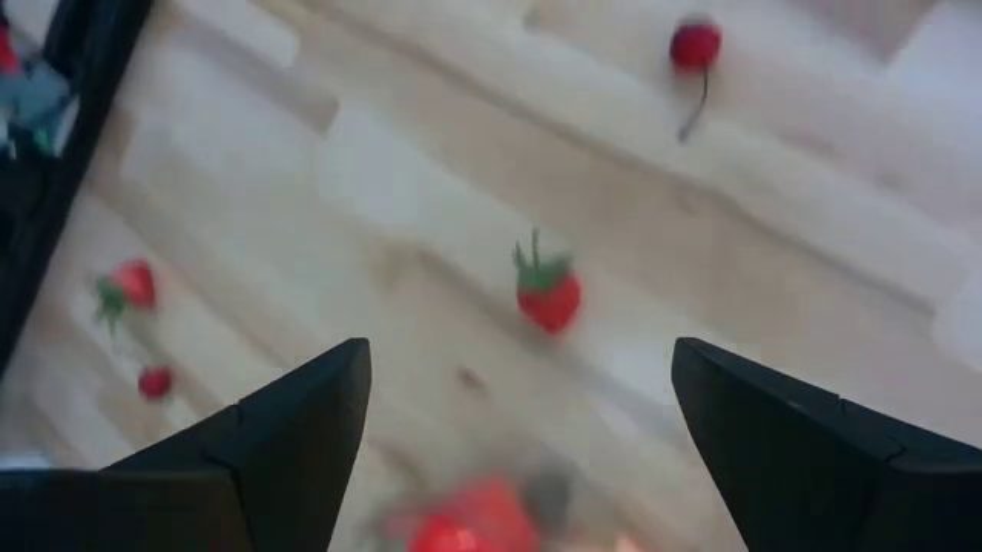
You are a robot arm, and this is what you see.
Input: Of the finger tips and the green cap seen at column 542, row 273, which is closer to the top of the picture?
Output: The green cap seen at column 542, row 273 is nearer the top of the picture than the finger tips.
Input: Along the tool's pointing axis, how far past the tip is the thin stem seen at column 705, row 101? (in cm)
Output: In the pointing direction, the distance still to close between the jaws and the thin stem seen at column 705, row 101 is 15.6cm.
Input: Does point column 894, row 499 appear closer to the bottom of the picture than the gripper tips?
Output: Yes.
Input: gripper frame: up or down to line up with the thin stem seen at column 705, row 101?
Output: In the gripper's frame, the vertical direction toward the thin stem seen at column 705, row 101 is up.
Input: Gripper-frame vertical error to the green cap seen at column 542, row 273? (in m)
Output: For the arm to point straight at the green cap seen at column 542, row 273, its up/down shift in the end effector's frame is 0.029m down.
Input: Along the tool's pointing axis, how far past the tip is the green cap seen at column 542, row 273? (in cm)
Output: In the pointing direction, the distance still to close between the jaws and the green cap seen at column 542, row 273 is 13.2cm.
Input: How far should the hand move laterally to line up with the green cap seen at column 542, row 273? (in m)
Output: The lateral shift required before the jaws line up with the green cap seen at column 542, row 273 is 0.015m to the right.
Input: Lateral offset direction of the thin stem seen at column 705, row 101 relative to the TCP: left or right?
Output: To center on the thin stem seen at column 705, row 101, the arm must translate right.
